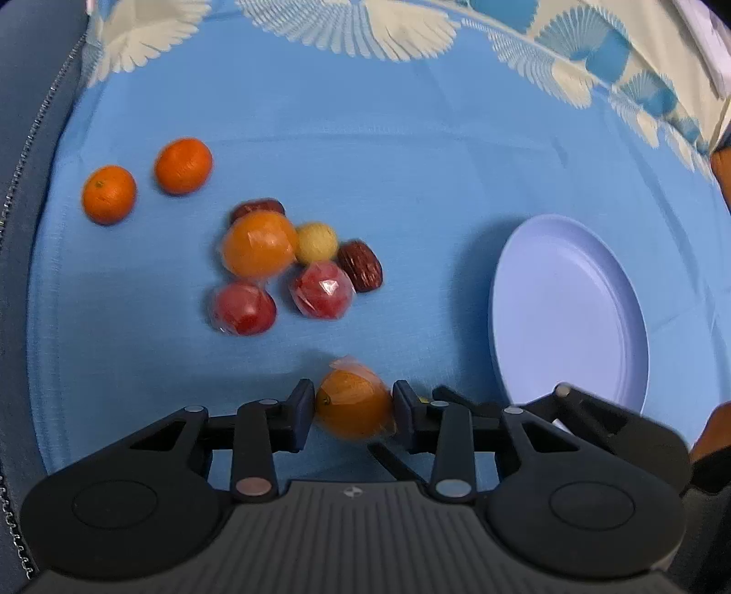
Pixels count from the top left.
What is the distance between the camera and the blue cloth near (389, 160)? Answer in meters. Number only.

0.244

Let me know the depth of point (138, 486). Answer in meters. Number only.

0.051

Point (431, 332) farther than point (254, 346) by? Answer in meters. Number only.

0.031

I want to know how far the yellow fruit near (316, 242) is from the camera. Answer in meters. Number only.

0.190

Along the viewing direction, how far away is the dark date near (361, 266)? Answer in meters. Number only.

0.200

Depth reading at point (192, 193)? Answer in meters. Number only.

0.198

